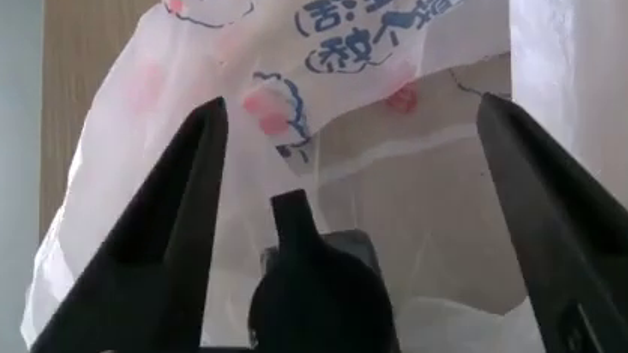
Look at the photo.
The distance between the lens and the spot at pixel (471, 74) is 26cm.
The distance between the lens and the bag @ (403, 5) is 27cm.
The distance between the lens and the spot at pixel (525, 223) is 10cm.
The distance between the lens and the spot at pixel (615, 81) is 15cm.
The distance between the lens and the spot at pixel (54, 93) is 35cm.
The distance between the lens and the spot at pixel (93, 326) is 7cm.
